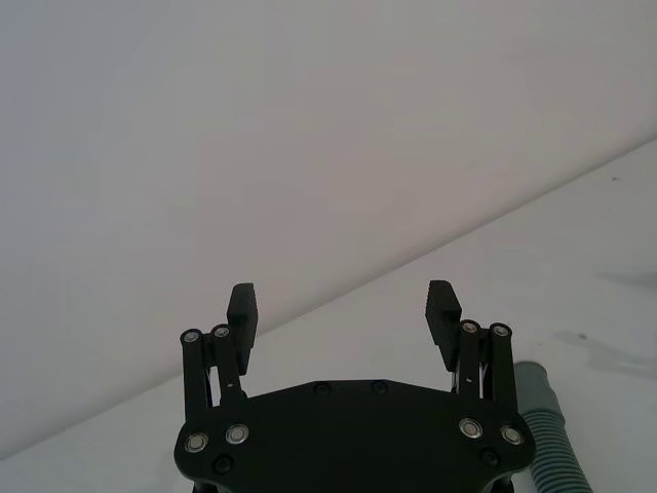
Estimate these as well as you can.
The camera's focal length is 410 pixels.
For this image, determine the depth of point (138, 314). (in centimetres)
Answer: I'd estimate 36.4 centimetres.
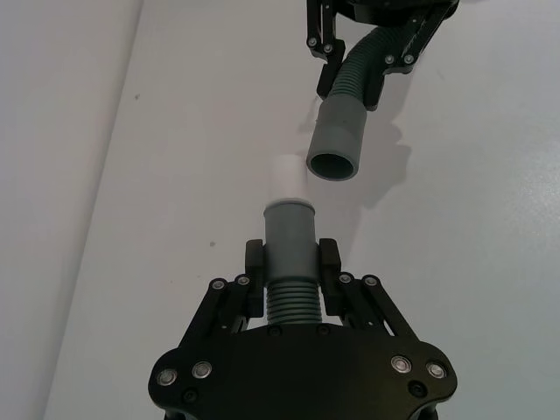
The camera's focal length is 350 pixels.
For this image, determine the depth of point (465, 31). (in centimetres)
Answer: I'd estimate 22.2 centimetres.
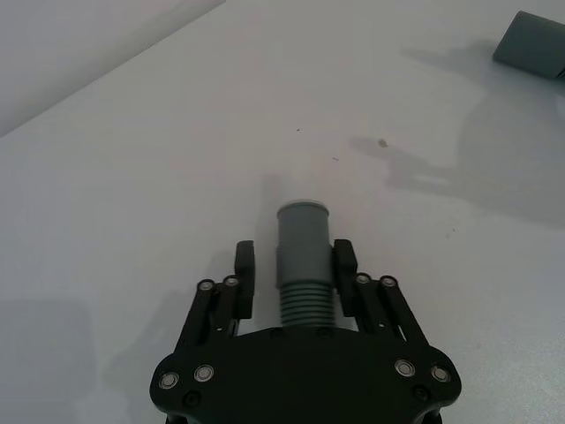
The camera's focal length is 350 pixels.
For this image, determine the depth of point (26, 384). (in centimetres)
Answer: I'd estimate 15.4 centimetres.
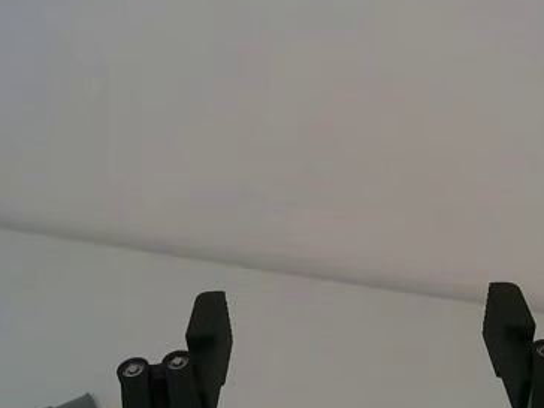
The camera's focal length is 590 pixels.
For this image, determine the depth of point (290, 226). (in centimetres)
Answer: I'd estimate 48.9 centimetres.
